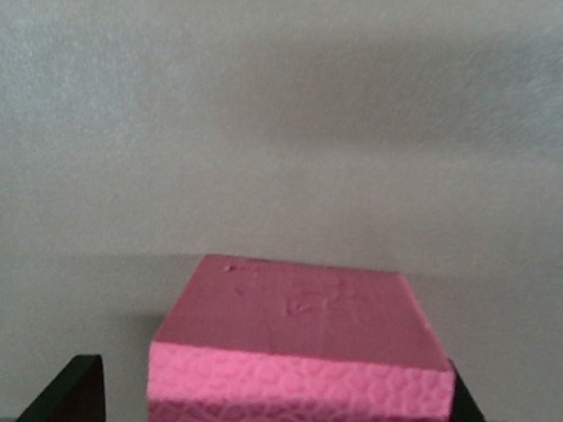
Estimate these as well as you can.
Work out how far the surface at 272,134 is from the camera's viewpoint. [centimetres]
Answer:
approx. 16.2cm
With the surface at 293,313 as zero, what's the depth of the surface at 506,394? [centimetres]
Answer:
approx. 4.4cm
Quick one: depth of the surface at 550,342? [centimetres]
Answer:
approx. 17.2cm
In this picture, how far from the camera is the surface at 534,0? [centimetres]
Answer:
approx. 15.0cm
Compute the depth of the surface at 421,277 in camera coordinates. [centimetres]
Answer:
approx. 16.9cm
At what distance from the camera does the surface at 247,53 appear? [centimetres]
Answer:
approx. 15.7cm
